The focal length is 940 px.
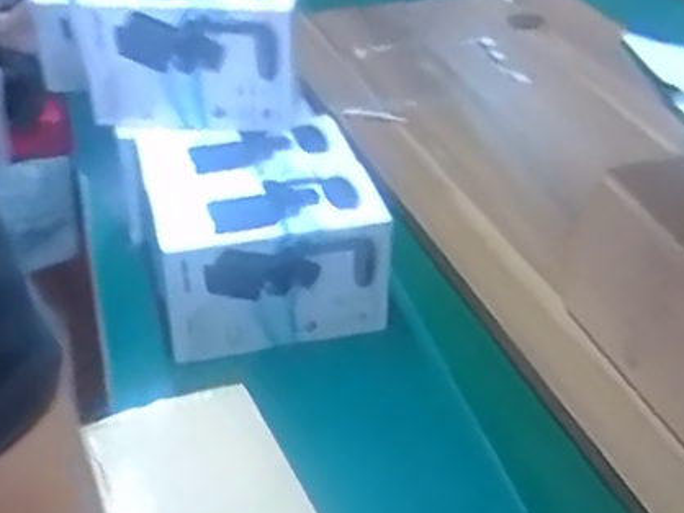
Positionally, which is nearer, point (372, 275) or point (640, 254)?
point (640, 254)

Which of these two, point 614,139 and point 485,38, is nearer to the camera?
point 614,139

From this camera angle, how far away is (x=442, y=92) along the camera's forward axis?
141.1 centimetres

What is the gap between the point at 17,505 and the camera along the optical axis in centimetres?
34.8

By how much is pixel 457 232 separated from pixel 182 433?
52.4cm

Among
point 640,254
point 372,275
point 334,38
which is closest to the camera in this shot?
point 640,254

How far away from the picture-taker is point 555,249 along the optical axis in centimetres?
101.0

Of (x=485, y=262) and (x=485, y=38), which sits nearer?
(x=485, y=262)

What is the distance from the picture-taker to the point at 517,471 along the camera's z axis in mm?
919

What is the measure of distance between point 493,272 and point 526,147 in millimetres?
320

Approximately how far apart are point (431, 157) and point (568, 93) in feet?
0.953

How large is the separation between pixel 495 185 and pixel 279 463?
1.993ft

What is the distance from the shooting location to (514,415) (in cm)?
92.8

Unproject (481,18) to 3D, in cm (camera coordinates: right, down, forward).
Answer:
(23.1, -39.3, 158.1)

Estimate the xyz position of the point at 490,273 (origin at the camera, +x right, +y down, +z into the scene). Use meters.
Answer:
(0.164, 0.019, 1.050)

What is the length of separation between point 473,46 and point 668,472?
840 millimetres

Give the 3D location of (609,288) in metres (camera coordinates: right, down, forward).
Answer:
(0.259, 0.031, 0.924)

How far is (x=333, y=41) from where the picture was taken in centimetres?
147.0

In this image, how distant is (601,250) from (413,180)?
332mm

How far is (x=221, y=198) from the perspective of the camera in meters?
0.970

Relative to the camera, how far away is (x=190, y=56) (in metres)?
1.010

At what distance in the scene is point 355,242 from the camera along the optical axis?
0.928 metres

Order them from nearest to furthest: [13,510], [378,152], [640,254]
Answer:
[13,510] < [640,254] < [378,152]
